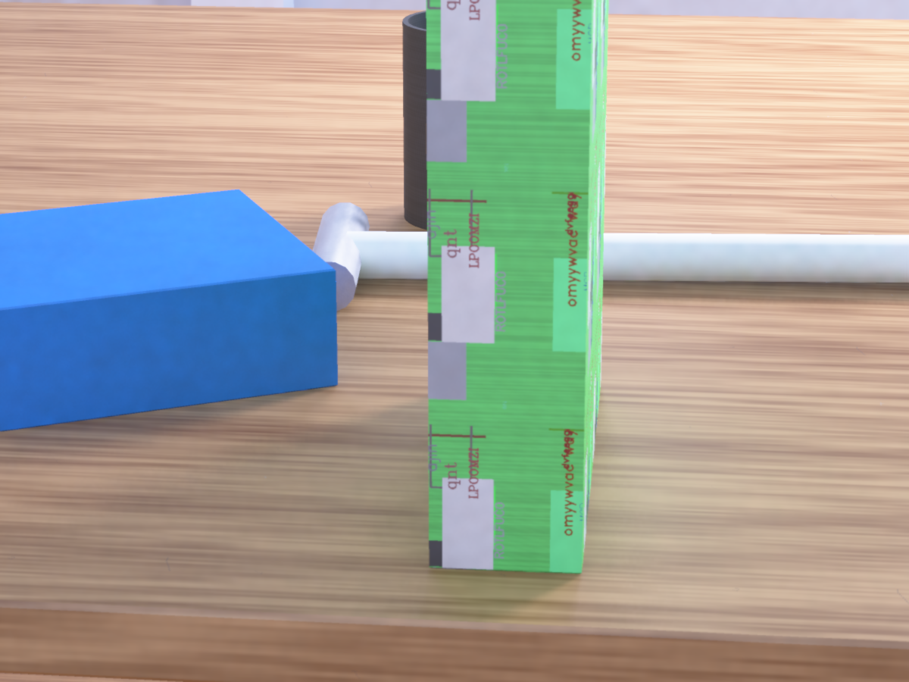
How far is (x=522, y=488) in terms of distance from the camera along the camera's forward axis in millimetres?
883

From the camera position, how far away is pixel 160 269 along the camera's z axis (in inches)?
42.11

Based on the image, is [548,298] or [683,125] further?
[683,125]

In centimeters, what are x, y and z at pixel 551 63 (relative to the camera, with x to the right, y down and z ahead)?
(3.4, -9.8, 82.9)

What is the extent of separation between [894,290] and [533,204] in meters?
0.429

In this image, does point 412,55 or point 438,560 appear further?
point 412,55

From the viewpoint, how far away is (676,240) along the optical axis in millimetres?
1226

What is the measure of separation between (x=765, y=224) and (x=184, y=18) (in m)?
0.718

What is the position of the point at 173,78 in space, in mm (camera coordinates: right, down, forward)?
(-203, -189, 1700)

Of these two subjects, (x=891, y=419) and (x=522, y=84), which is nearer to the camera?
(x=522, y=84)

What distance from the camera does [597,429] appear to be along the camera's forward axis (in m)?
1.036

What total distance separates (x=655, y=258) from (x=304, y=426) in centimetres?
26.3

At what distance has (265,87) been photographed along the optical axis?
5.484 ft

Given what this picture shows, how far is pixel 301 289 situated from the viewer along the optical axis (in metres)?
1.067

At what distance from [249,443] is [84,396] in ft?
0.265

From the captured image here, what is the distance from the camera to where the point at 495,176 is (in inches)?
33.24

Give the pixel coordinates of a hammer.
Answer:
(634,255)

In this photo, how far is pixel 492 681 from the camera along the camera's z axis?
33.81 inches
